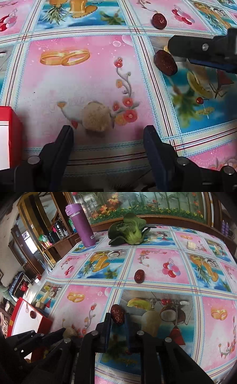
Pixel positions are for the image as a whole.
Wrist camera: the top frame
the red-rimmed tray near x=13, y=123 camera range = 0.098m.
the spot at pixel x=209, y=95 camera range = 0.165m.
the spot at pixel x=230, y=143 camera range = 0.137m.
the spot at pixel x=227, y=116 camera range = 0.153m.
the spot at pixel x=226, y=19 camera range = 0.290m.
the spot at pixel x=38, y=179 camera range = 0.066m.
